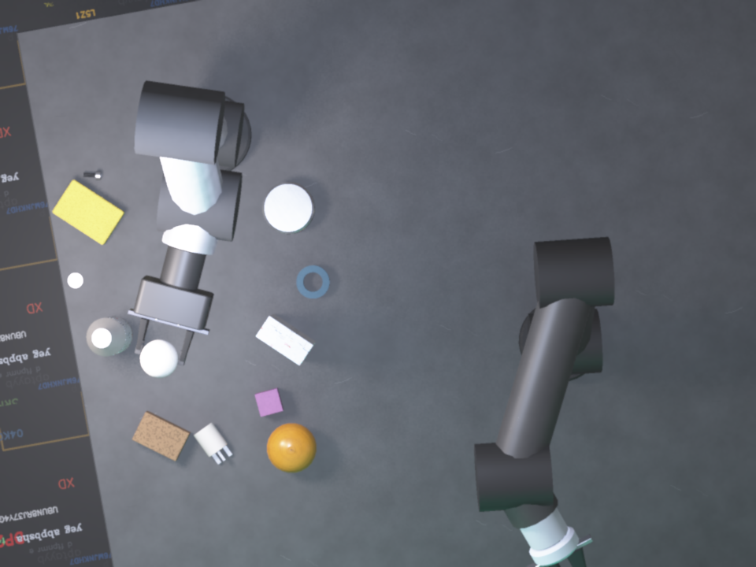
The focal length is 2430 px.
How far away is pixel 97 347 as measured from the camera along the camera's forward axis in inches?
150.87

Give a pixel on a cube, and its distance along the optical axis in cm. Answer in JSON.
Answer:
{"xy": [268, 402], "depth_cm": 394.8}

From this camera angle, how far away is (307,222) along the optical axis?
3949mm

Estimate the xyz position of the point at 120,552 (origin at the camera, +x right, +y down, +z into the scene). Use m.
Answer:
(-0.421, 0.441, 3.987)

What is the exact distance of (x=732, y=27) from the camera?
3981mm

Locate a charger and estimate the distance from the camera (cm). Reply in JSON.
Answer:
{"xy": [212, 442], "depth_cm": 395.3}

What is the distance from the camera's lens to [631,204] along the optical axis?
398.3 cm

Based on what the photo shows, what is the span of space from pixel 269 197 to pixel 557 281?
61.3 cm

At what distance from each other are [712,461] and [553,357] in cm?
54.4

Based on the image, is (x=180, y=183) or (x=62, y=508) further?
(x=62, y=508)

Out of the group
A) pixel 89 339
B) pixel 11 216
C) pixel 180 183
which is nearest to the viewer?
pixel 180 183

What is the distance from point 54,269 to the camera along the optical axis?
4.74 metres

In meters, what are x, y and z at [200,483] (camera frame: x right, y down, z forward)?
(-0.291, 0.327, 3.986)

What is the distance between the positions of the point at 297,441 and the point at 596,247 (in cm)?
65.1

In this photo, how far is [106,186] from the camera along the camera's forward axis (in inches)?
156.81

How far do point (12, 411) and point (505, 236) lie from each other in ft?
4.05

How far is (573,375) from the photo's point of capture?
395.0cm

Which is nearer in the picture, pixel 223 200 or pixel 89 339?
pixel 223 200

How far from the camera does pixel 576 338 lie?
357.4cm
